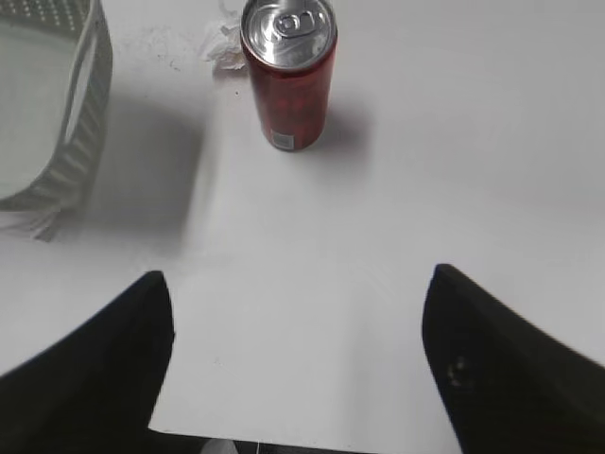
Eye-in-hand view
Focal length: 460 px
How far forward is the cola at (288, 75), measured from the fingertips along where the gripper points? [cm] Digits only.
17.0

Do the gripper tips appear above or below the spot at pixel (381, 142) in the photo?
below

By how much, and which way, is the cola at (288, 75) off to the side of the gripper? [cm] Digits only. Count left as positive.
0.3

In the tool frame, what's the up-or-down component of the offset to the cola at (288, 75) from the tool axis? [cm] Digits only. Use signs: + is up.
3.4

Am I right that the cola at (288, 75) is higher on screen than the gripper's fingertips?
yes

